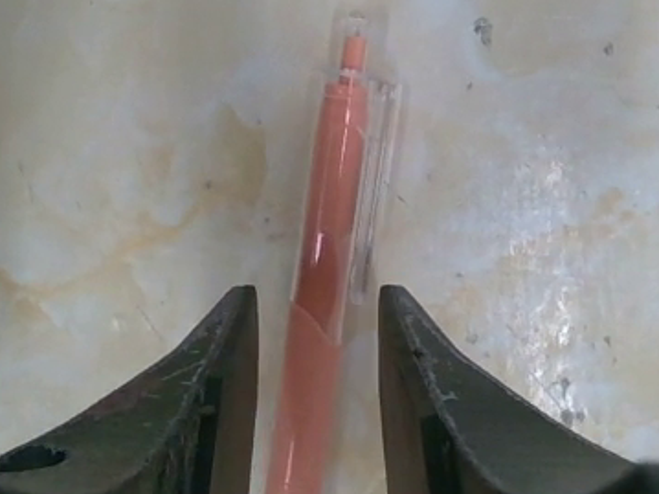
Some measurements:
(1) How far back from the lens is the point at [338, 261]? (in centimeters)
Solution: Close to 16.5 centimeters.
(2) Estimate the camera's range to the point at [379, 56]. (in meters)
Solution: Looks like 0.159 meters.
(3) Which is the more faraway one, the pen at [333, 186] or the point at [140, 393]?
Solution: Looks like the pen at [333, 186].
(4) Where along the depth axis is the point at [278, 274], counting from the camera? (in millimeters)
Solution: Maybe 166 millimeters.
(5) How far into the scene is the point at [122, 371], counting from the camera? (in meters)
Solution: About 0.170 meters from the camera.
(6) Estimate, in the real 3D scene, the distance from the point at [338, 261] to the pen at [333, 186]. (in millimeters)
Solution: Straight line: 16 millimeters.
